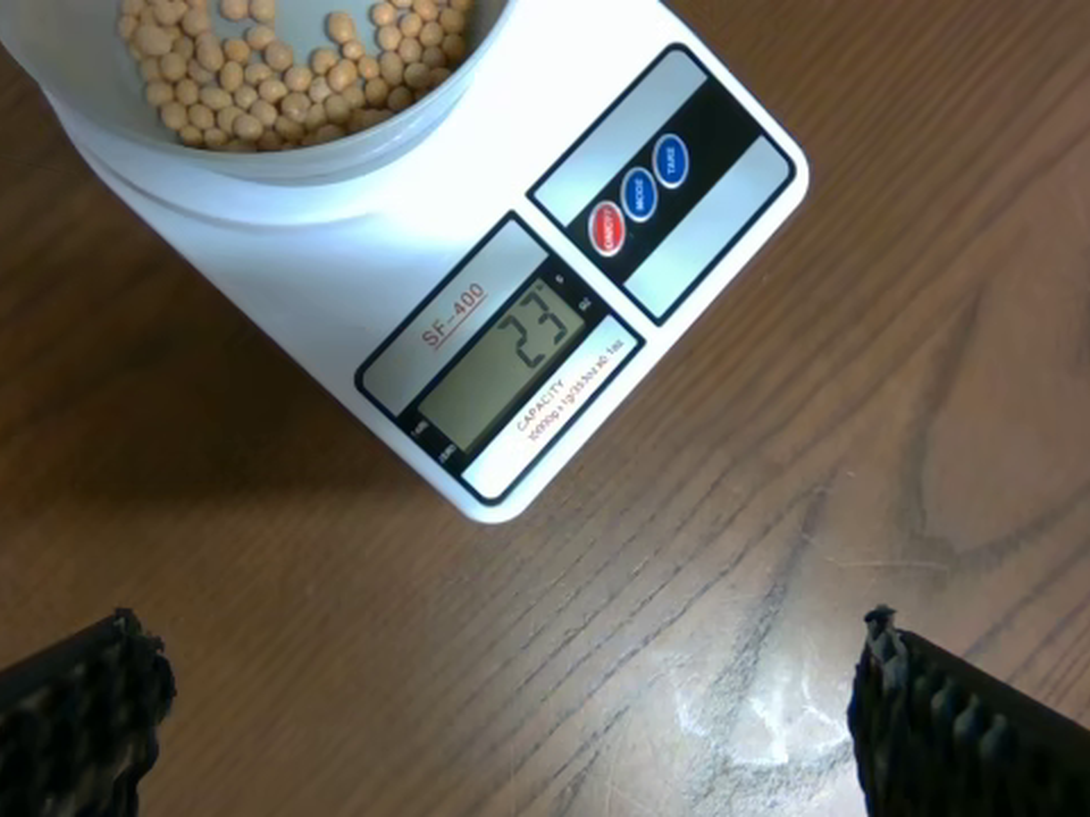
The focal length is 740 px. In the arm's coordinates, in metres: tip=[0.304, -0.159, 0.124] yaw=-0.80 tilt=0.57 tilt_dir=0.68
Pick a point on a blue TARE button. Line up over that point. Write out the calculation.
Blue TARE button: at (671, 155)
Where the gripper would land: (490, 569)
Error right in the picture ~ 0.052 m
Error up in the picture ~ 0.124 m
Picture right, in the arm's axes = (cos(yaw), sin(yaw)) = (cos(-0.80), sin(-0.80)) = (0.697, -0.717)
Picture up, in the arm's axes = (-sin(yaw), cos(yaw)) = (0.717, 0.697)
Move = error right * picture right + error up * picture up = 0.052 * (0.697, -0.717) + 0.124 * (0.717, 0.697) = (0.125, 0.049) m
Target = tip + move = (0.304, -0.159) + (0.125, 0.049) = (0.429, -0.110) m
Length of the move = sqrt(0.125**2 + 0.049**2) = 0.134 m
Lined up before moving (within 0.02 m)? 0.134 >= 0.02, so no
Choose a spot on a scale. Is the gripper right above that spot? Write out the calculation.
Scale: at (478, 282)
Where the gripper would land: (490, 569)
Error right in the picture ~ -0.005 m
Error up in the picture ~ 0.083 m
Picture right, in the arm's axes = (cos(yaw), sin(yaw)) = (cos(-0.80), sin(-0.80)) = (0.697, -0.717)
Picture up, in the arm's axes = (-sin(yaw), cos(yaw)) = (0.717, 0.697)
Move = error right * picture right + error up * picture up = -0.005 * (0.697, -0.717) + 0.083 * (0.717, 0.697) = (0.056, 0.061) m
Target = tip + move = (0.304, -0.159) + (0.056, 0.061) = (0.360, -0.098) m
Length of the move = sqrt(0.056**2 + 0.061**2) = 0.083 m
Lined up (within 0.02 m)? 0.083 >= 0.02, so no
